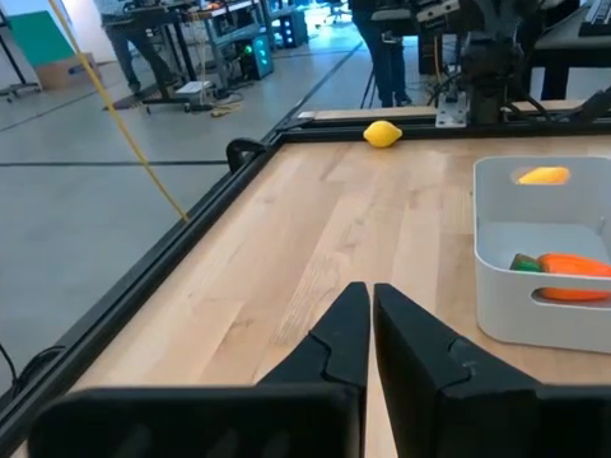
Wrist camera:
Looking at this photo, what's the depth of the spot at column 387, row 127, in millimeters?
697 millimeters
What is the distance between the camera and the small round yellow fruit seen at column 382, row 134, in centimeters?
69.8 centimeters
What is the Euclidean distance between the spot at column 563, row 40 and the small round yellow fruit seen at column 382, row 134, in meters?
0.551 meters
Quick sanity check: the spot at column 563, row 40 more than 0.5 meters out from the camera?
yes
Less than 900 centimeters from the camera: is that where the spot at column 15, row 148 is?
yes
